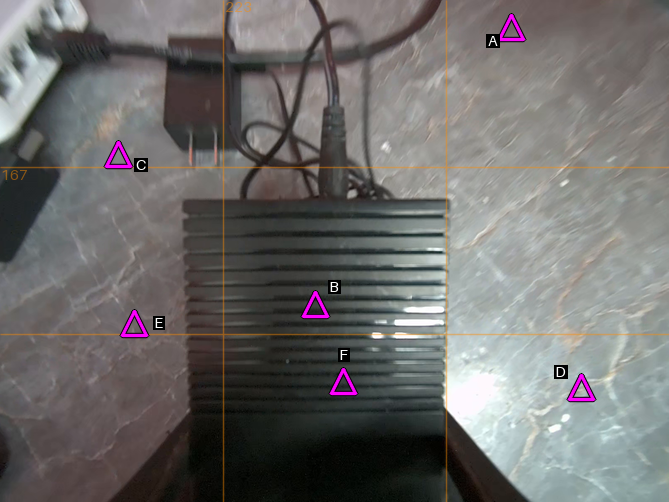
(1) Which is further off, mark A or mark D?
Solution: mark A
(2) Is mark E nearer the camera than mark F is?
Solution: no
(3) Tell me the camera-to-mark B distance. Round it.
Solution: around 7 centimetres
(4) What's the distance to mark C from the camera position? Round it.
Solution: around 15 centimetres
